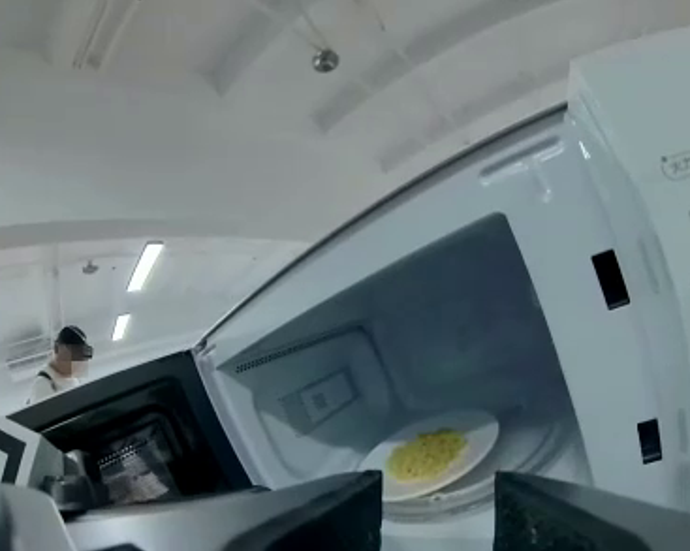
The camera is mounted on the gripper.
viewer distance to point 566,471 ... 4.8in
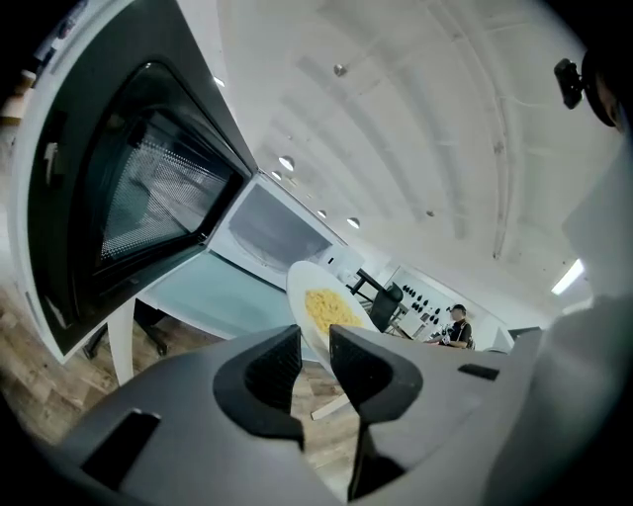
viewer distance to point 188,249 ... 9.0in
